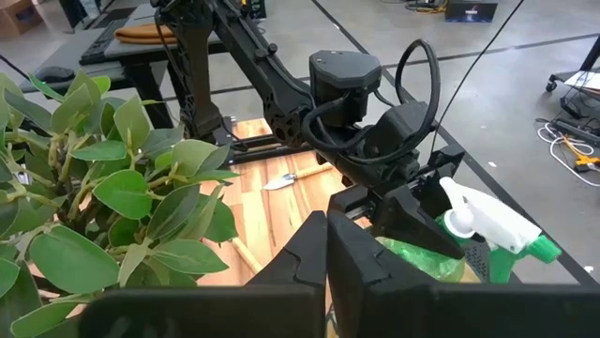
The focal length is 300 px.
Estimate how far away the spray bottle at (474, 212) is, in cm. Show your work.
Actual span ≈ 8.6 cm
Endpoints: (442, 178), (518, 258)
Span in the image = √((518 − 442)² + (258 − 178)²) = 110 px
Distance = focal length × actual span ÷ span in the image = 300 × 8.6 ÷ 110 = 23.5 cm
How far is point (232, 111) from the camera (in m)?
2.557
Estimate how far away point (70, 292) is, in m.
0.118
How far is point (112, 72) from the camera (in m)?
1.048
